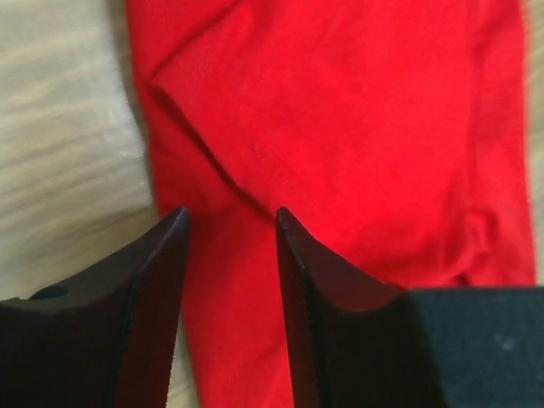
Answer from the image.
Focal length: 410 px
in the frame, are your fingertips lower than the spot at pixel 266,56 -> yes
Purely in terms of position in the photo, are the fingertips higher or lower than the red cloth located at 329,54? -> lower
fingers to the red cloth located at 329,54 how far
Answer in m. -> 0.079 m
